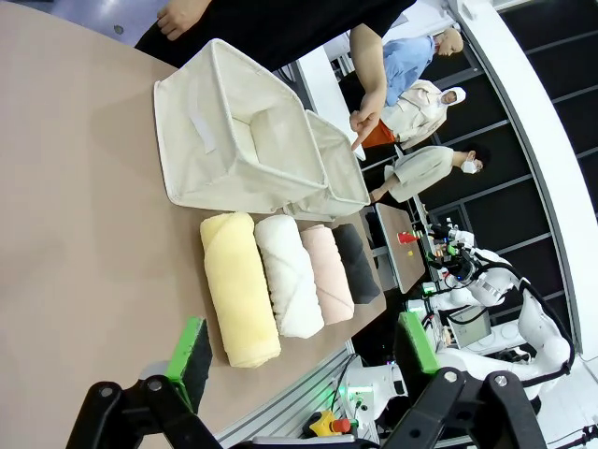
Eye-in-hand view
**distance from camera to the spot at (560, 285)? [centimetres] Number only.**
343.0

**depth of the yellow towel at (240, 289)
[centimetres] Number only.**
43.5

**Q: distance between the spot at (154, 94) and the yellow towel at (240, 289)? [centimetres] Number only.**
33.3

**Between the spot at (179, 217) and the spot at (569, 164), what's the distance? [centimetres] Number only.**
443.6

